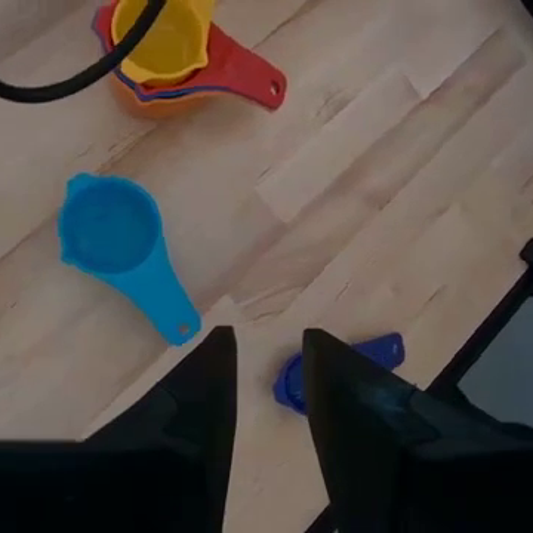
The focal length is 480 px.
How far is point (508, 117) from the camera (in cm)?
47.9
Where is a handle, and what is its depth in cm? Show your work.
Pixel: (151, 287)
Endpoints: (138, 266), (186, 341)
Size in the image = √((186 − 138)² + (341 − 266)²) = 89 px
Actual size ≈ 6.8 cm
Distance from the camera = focal length × actual size ÷ size in the image = 480 × 6.8 ÷ 89 = 36.7 cm
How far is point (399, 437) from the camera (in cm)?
6.2
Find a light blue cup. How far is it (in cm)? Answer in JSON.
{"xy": [108, 216], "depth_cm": 35.8}
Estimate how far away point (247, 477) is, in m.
0.401
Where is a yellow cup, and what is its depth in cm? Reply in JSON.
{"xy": [168, 54], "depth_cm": 34.1}
